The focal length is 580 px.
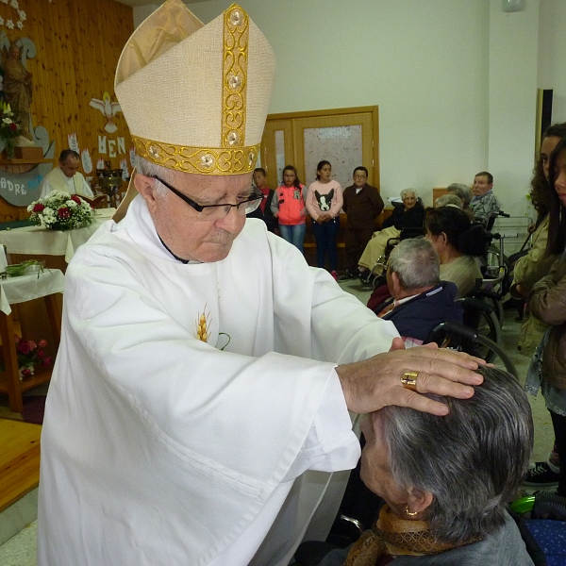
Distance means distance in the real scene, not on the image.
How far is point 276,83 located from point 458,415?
339 inches

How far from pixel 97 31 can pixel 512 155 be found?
6.27 m

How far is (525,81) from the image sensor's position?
25.0 ft

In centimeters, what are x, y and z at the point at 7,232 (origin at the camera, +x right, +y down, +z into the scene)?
(-246, -45, 516)

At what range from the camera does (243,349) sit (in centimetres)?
160

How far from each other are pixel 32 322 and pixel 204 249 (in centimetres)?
339

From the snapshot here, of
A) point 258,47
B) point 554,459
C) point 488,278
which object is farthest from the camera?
point 488,278

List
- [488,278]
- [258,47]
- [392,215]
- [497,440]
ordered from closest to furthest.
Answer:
1. [497,440]
2. [258,47]
3. [488,278]
4. [392,215]

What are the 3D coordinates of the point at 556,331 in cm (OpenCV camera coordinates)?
(104, 18, 220)

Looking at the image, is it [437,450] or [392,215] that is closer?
[437,450]

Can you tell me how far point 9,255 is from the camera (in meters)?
5.32

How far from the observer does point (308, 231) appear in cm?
911

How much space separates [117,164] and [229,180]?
846 cm

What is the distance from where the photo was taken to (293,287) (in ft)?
5.21

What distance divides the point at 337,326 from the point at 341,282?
245 inches

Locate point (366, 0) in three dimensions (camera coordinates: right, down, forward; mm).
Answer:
(1195, -4043, 8289)

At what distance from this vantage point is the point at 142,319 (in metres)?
1.07

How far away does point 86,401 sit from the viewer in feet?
4.10

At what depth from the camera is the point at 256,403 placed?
926 millimetres

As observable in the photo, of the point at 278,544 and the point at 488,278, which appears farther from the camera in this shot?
the point at 488,278

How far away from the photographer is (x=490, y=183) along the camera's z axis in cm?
684

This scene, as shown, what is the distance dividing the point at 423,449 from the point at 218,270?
772 mm

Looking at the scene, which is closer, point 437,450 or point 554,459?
point 437,450
